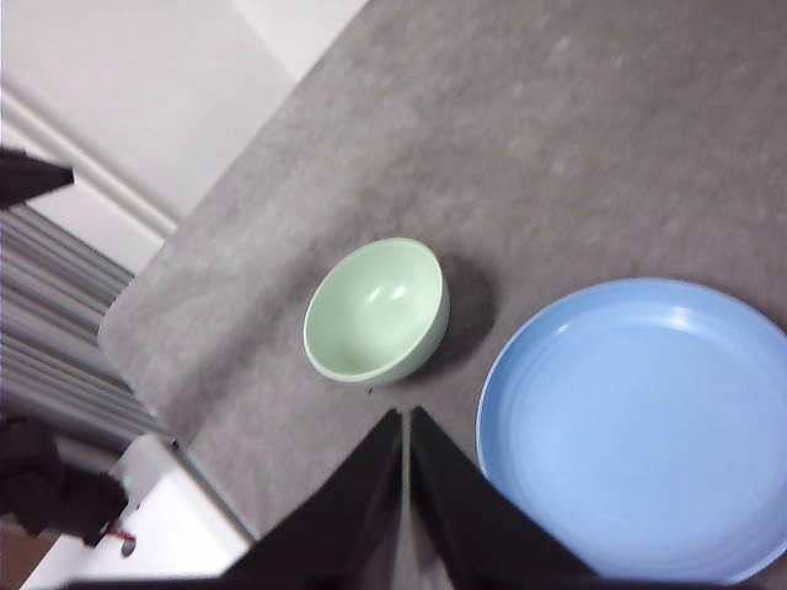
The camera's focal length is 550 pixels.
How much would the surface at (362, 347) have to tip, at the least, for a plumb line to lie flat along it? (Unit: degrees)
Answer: 64
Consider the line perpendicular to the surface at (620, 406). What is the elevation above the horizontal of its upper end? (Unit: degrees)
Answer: 88
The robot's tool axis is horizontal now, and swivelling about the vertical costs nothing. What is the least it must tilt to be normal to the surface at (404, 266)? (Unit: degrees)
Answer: 37
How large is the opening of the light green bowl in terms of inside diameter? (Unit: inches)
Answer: 5.2
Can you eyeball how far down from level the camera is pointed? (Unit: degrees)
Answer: 45
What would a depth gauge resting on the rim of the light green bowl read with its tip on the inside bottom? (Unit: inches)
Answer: 1.8
